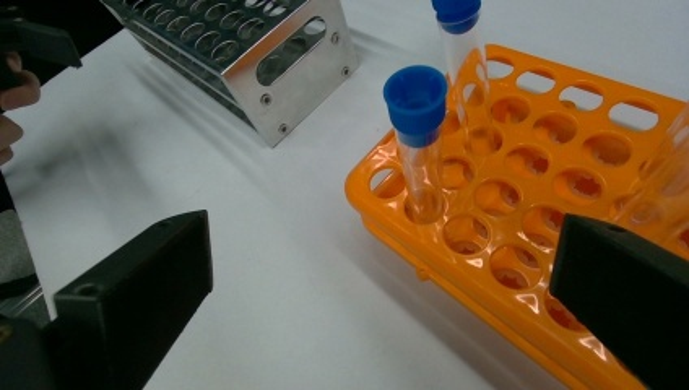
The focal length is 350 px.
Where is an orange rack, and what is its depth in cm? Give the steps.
Position in the image: (580, 124)
Edge pixels: (483, 319), (560, 66)
Span in the image = √((560 − 483)² + (319 − 66)²) = 264 px
Real span ≈ 13.0 cm
Depth = focal length × real span / span in the image = 350 × 13.0 / 264 = 17.2 cm
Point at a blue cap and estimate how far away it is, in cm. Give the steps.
Position in the image: (415, 90)
Edge pixels: (415, 65), (415, 147)
Span in the image = 147 − 65 = 82 px
Real span ≈ 2.1 cm
Depth = focal length × real span / span in the image = 350 × 2.1 / 82 = 9.0 cm
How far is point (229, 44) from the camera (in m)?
0.229
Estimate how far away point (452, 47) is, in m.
0.126
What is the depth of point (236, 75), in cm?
22.2
